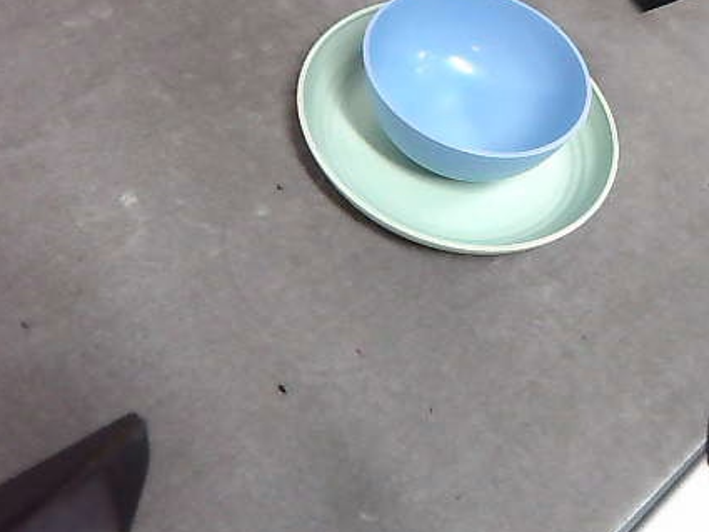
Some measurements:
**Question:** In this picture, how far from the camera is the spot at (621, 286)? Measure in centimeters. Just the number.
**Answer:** 43.4

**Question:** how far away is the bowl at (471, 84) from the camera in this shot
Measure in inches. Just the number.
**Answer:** 19.2

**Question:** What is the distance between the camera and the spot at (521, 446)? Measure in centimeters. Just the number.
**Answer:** 37.6

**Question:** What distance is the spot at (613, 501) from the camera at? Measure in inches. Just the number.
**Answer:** 14.5

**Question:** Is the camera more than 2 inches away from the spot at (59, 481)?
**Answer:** Yes.

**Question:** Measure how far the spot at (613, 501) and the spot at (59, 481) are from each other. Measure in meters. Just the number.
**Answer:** 0.324

